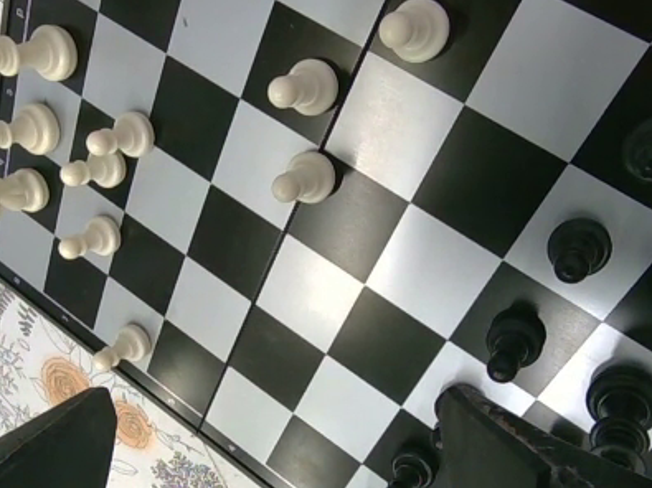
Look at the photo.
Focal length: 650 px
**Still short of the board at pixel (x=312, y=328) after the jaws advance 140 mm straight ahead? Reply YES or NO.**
NO

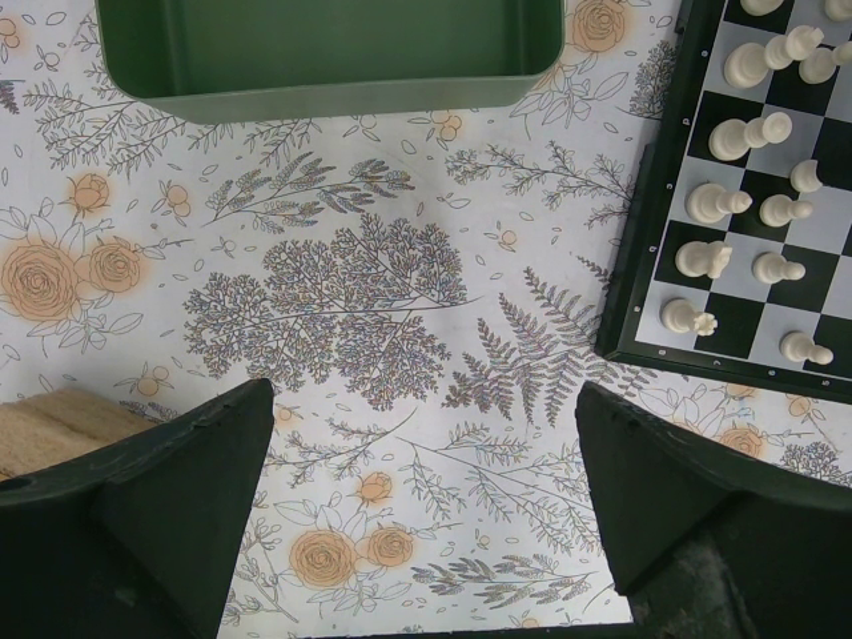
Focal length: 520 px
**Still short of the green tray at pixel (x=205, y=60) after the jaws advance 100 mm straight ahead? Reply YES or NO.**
YES

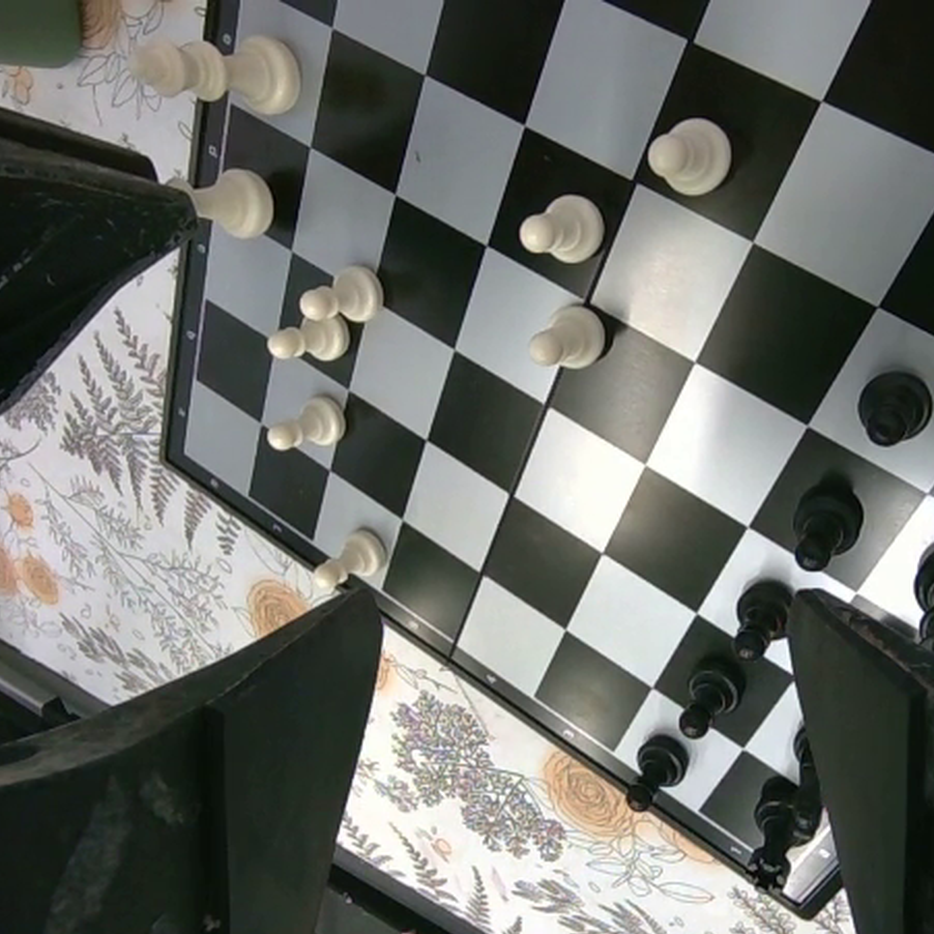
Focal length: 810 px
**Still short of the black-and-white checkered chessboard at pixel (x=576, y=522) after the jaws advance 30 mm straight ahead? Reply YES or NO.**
YES

